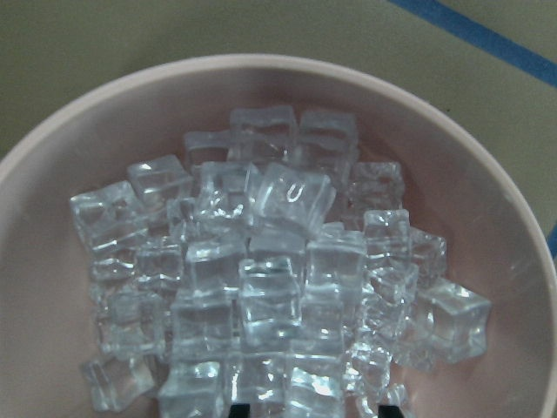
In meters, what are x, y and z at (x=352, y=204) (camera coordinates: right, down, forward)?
(0.030, -0.001, 0.164)

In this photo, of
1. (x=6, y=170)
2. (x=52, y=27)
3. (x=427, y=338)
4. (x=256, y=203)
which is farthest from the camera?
(x=52, y=27)

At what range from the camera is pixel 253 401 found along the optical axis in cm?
17.1

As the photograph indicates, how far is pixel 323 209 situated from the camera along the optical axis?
0.508 ft

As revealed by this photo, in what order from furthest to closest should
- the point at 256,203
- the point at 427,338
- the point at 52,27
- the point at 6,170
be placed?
the point at 52,27, the point at 427,338, the point at 256,203, the point at 6,170

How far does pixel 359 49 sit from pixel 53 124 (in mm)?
146

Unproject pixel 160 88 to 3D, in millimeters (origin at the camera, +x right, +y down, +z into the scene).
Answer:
(-34, -34, 116)

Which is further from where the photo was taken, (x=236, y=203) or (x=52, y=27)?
(x=52, y=27)

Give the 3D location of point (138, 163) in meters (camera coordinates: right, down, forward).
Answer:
(-0.059, -0.019, 0.169)

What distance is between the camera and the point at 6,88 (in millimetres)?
203

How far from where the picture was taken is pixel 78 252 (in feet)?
0.571

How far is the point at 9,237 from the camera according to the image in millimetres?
135

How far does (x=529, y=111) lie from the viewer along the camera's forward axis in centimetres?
20.7

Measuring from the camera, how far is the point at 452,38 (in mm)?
199

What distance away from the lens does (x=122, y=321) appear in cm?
18.0

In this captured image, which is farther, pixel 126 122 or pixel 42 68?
pixel 42 68

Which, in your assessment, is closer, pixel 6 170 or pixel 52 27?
pixel 6 170

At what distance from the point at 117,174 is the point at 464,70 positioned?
17.3 centimetres

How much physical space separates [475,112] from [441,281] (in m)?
0.094

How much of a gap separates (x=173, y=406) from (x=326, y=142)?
115 millimetres

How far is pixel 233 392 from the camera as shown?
17.0 cm

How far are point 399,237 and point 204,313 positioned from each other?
86 mm

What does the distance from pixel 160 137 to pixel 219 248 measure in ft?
0.162
